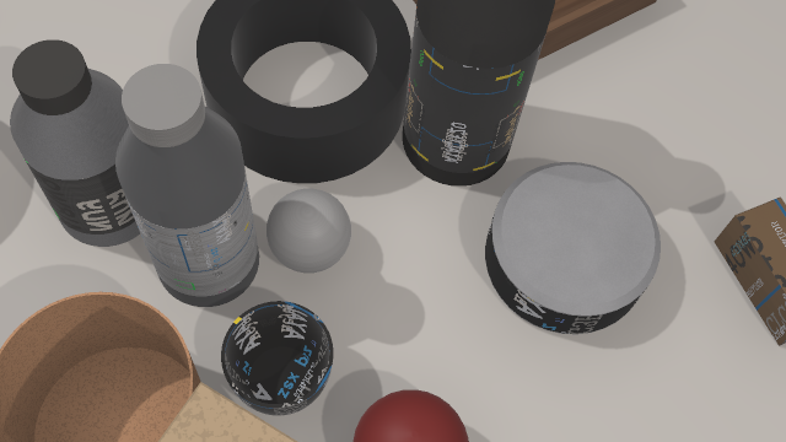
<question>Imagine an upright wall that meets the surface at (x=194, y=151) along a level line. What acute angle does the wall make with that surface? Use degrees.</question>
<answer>24</answer>
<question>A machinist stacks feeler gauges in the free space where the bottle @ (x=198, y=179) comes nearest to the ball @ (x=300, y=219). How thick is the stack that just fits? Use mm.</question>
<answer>5</answer>
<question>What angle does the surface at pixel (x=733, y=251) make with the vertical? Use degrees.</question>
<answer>0</answer>
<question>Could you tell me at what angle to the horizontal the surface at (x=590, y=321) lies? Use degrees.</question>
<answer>89</answer>
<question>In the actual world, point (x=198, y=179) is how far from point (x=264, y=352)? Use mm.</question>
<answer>124</answer>
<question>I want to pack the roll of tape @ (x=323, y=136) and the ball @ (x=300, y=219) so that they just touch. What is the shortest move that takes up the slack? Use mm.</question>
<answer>17</answer>
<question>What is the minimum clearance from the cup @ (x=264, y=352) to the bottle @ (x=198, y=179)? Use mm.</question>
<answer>23</answer>
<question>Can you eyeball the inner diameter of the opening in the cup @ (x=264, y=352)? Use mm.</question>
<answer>48</answer>
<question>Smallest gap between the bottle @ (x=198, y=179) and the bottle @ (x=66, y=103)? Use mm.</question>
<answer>11</answer>
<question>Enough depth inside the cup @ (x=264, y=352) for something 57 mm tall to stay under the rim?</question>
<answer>no</answer>
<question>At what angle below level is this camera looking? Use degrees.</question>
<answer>64</answer>
